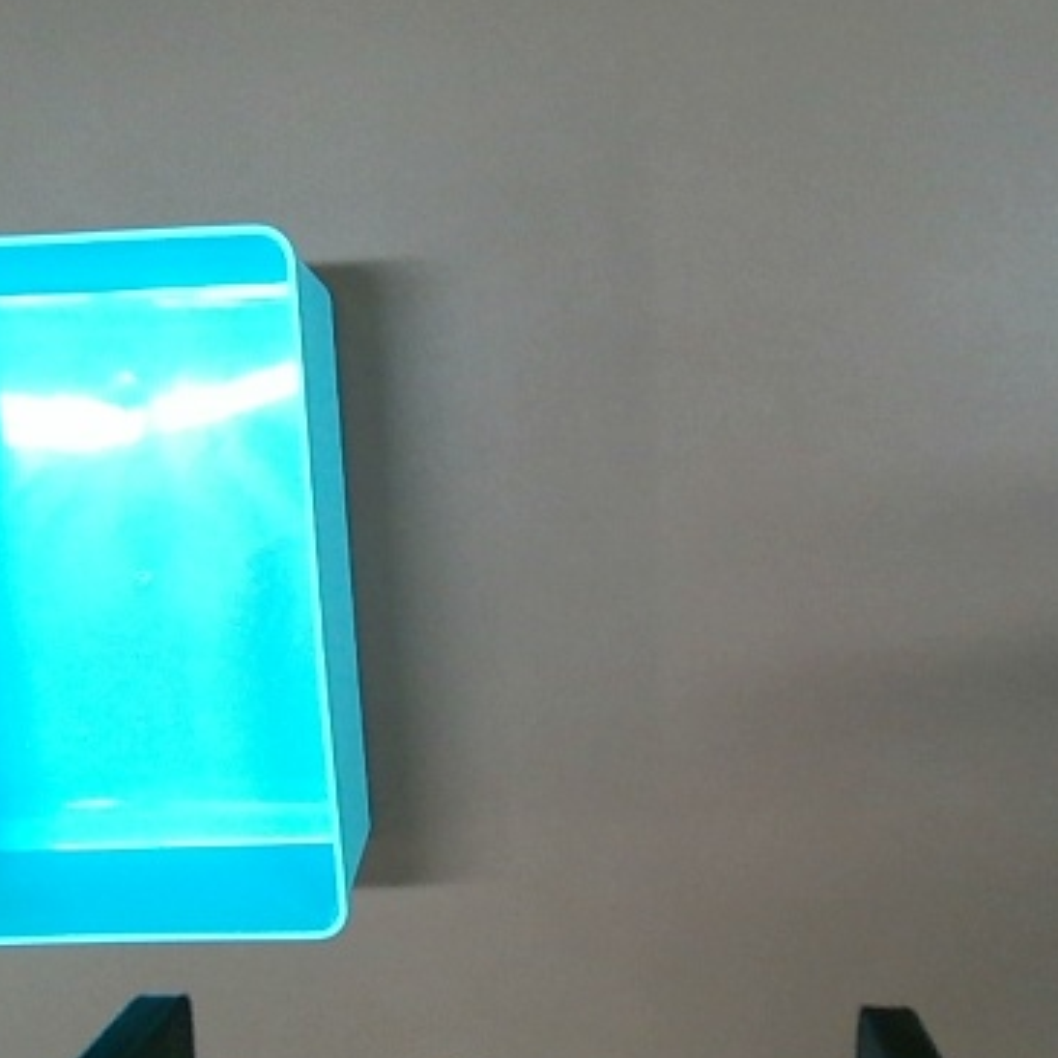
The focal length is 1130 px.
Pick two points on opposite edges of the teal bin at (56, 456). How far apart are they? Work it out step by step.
Physical size ≈ 32.8 cm
Edge pixels: (29, 235), (81, 940)
Apparent size = √((81 - 29)² + (940 - 235)²) = 707 px
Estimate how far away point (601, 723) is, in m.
0.614
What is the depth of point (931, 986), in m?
0.641
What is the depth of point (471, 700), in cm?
61.2
